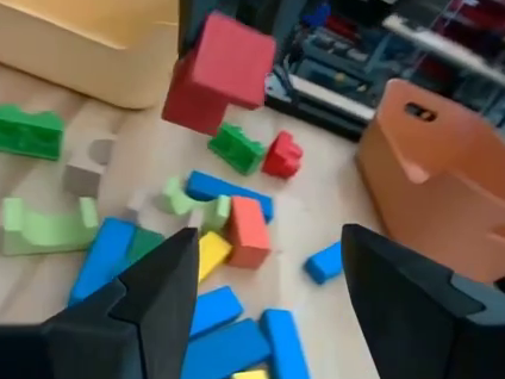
If this image is rotated 90 degrees counterclockwise, would the green block at 20,132 end up above or below the gripper? -> below
From the camera's view, which side of the gripper, left or right, is opposite the side the green block at 20,132 is on? -> right
